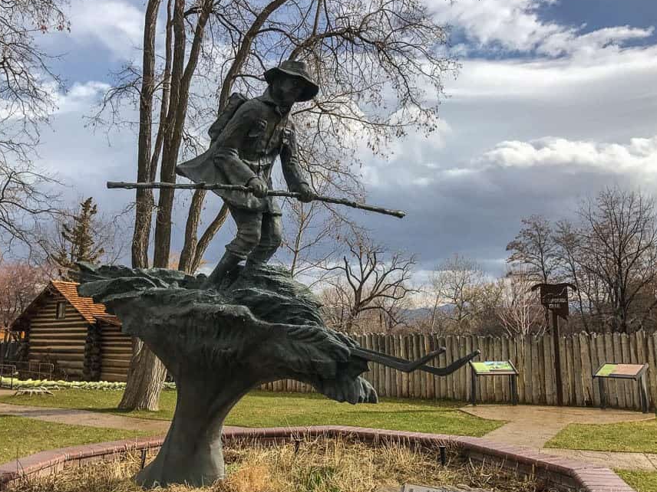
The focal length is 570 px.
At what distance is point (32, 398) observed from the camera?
634 inches

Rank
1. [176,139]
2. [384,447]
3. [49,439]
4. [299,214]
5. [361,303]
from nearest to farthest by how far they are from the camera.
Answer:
[384,447]
[49,439]
[176,139]
[299,214]
[361,303]

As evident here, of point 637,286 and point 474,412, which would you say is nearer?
point 474,412

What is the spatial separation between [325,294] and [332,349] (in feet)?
125

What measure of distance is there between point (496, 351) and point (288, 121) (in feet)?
37.4

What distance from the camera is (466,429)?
980cm

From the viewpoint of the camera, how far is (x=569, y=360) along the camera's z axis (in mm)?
14058

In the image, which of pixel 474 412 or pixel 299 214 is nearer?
pixel 474 412

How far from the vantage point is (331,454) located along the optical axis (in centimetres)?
596

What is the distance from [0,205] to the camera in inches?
474

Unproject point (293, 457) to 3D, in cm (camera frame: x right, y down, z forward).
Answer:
(-35, 213, 572)

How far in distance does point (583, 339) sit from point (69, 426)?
11.6 meters

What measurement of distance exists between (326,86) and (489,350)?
8189 mm

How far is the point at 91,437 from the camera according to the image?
918 cm

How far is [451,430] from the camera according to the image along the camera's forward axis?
31.8 feet

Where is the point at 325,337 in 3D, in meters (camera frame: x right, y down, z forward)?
(-0.03, 0.68, 4.22)

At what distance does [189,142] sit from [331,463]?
11.3 metres

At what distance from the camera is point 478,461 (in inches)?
235

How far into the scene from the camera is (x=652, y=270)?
3112 centimetres

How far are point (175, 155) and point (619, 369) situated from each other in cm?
1098

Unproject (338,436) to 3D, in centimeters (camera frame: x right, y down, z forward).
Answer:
(11, 233, 695)

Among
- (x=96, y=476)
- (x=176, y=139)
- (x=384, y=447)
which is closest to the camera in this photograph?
(x=96, y=476)

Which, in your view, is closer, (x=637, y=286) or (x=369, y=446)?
(x=369, y=446)
